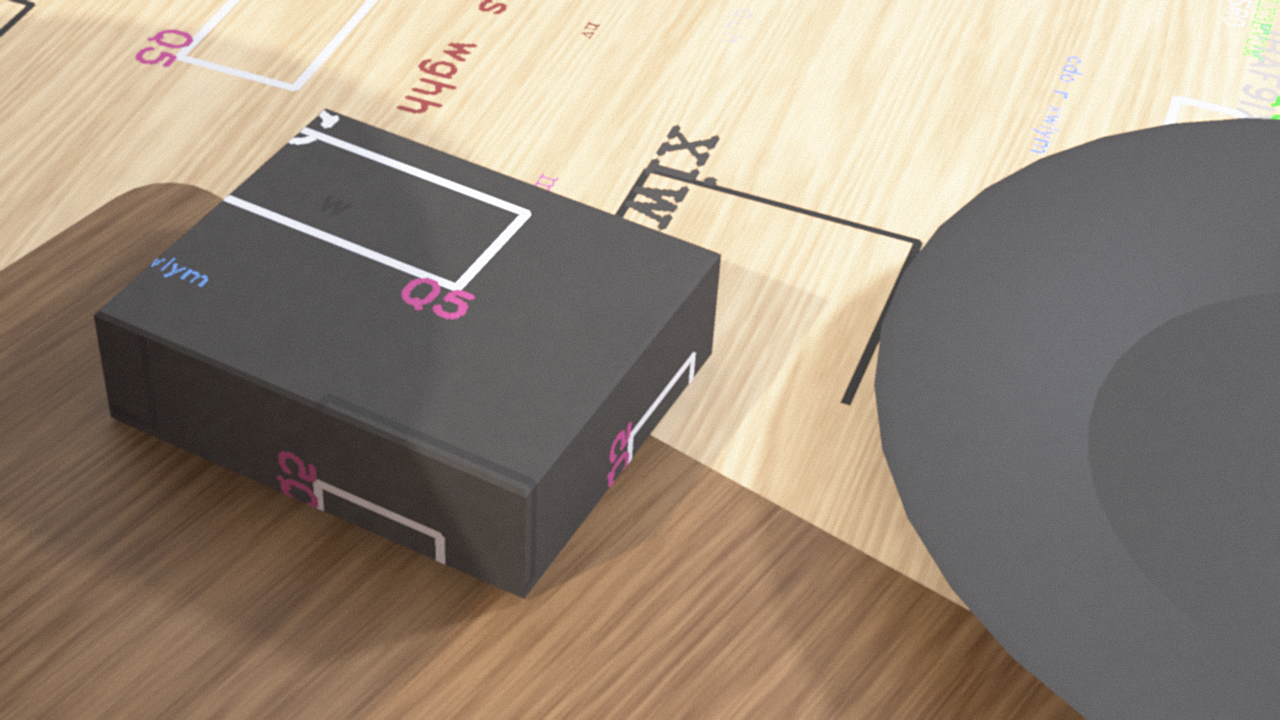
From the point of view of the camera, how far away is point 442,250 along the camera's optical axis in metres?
0.394

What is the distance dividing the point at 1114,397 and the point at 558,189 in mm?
125

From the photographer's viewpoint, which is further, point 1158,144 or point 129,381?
point 1158,144

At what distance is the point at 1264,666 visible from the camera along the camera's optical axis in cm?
36.0

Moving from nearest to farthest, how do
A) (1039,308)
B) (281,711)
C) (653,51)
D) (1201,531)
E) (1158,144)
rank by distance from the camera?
(281,711) < (1201,531) < (1039,308) < (1158,144) < (653,51)

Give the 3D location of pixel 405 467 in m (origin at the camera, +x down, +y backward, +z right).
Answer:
(0.018, -0.361, -0.040)

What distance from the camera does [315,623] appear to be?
0.362m

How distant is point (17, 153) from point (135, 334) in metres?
0.099

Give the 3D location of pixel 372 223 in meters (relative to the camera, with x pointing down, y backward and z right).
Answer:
(-0.026, -0.399, -0.050)

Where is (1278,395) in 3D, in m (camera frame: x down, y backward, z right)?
(0.007, -0.410, 0.122)

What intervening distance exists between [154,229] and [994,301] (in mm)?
170

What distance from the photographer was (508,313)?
382 millimetres

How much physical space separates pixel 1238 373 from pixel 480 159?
6.45 inches

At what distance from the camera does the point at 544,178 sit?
1.498 ft

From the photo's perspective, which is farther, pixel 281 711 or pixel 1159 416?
pixel 1159 416

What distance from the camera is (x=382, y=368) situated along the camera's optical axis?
1.215 feet

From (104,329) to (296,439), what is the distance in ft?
0.134

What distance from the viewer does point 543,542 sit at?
36.6 cm

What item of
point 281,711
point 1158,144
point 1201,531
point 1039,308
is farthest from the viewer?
point 1158,144

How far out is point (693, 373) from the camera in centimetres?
40.9

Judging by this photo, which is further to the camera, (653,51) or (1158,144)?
(653,51)

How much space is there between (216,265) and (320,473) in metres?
0.045

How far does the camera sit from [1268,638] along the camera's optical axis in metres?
0.364
